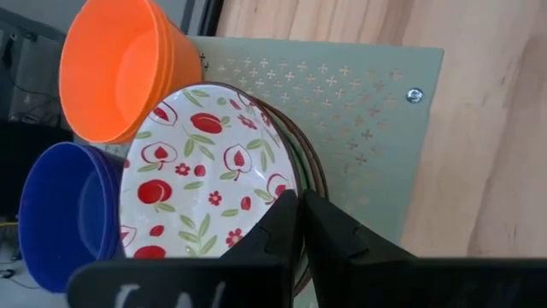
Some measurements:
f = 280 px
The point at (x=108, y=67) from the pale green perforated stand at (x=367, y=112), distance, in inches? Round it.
The estimated distance from the pale green perforated stand at (x=367, y=112) to the point at (x=108, y=67) is 9 inches.
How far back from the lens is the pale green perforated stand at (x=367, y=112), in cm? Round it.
The pale green perforated stand at (x=367, y=112) appears at a camera distance of 18 centimeters.
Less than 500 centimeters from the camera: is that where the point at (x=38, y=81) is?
yes
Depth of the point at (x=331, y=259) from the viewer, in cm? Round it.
The camera is separated from the point at (x=331, y=259) by 7 centimeters.
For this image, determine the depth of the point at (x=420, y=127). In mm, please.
Along the camera's viewing axis, the point at (x=420, y=127) is 165 millimeters out.
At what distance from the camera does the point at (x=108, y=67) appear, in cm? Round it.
The depth of the point at (x=108, y=67) is 26 centimeters.
